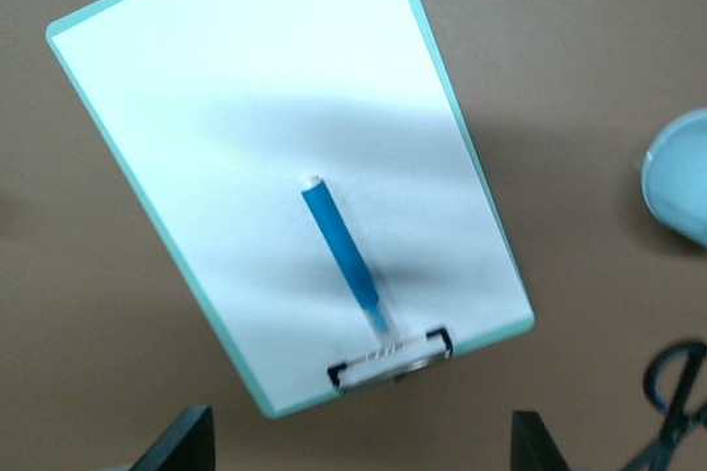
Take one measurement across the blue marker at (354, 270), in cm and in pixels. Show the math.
Actual size ≈ 12.4 cm
Endpoints: (309, 181), (386, 333)
Size in pixels = sqrt((386 - 309)^2 + (333 - 181)^2) = 170 px
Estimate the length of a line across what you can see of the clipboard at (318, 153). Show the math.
Actual size ≈ 22.2 cm
Endpoints: (150, 216), (456, 103)
Size in pixels = sqrt((456 - 150)^2 + (216 - 103)^2) = 326 px
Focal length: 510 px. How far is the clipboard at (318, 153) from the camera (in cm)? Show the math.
Distance = focal length * actual size / size in pixels = 510 * 22.2 / 326 = 34.7 cm
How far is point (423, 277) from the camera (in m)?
0.363
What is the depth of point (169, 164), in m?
0.338
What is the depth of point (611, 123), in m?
0.330
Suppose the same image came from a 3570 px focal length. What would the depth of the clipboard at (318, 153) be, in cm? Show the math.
Distance = focal length * actual size / size in pixels = 3570 * 22.2 / 326 = 243.1 cm
